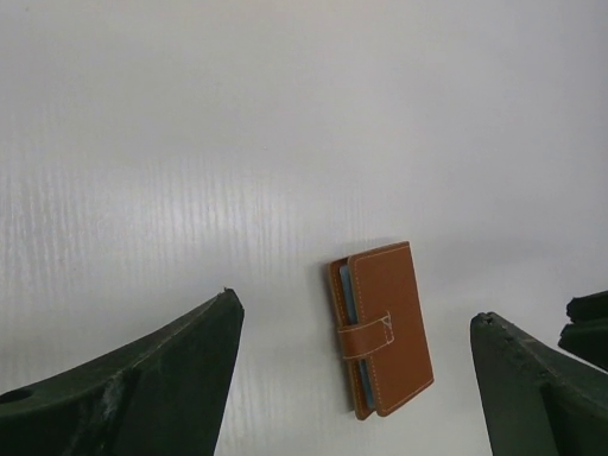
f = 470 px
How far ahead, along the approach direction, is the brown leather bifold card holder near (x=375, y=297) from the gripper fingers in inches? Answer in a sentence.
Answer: In the pointing direction, the distance still to close between the jaws and the brown leather bifold card holder near (x=375, y=297) is 3.7 inches.
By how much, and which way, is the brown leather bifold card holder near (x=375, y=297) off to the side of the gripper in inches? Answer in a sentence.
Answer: I need to move sideways to line up with the brown leather bifold card holder near (x=375, y=297), and the move is 0.3 inches to the right.
